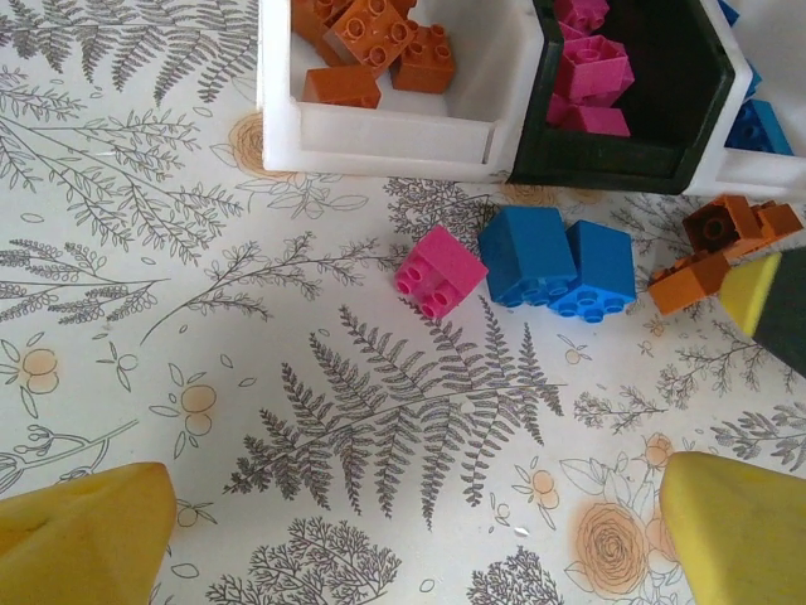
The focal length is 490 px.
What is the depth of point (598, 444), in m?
0.242
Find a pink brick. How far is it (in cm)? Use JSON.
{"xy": [597, 120], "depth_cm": 28.2}
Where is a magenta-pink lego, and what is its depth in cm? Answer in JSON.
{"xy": [583, 19], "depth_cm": 32.6}
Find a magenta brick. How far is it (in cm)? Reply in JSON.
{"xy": [595, 63], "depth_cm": 26.9}
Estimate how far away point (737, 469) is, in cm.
8.4
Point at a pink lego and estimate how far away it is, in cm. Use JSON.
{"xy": [441, 271], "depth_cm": 21.3}
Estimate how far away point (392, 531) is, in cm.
19.8
